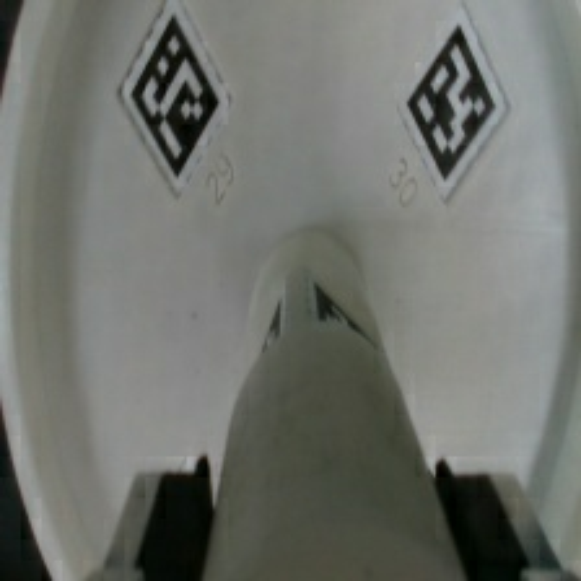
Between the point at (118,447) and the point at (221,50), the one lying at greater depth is the point at (118,447).
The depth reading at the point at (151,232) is 14 cm.
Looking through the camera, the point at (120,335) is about 15 cm away.
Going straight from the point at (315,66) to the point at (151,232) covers 6 cm.
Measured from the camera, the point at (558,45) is 13 cm away.
